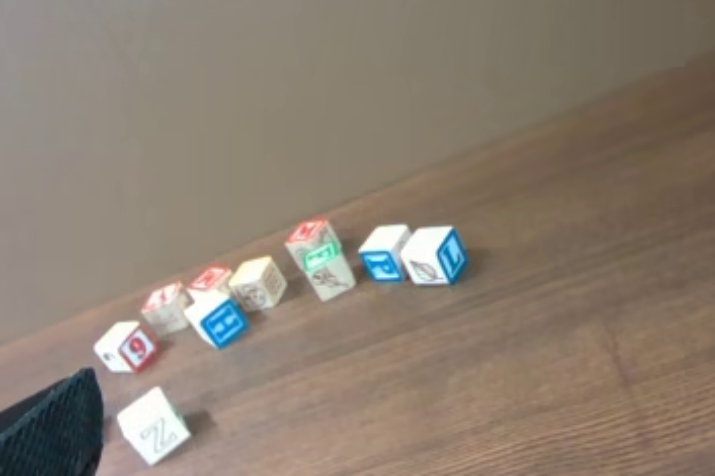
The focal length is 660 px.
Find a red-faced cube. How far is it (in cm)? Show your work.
Pixel: (126, 347)
Opposite edges: (109, 329), (145, 365)
Span in pixels = sqrt((145 - 109)^2 + (365 - 329)^2) = 51 px
Actual span ≈ 4.1 cm
Distance from the camera = focal length * actual span / span in pixels = 660 * 4.1 / 51 = 53.1 cm
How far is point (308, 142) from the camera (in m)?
0.627
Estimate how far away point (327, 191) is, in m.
0.651
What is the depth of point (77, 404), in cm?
8.8
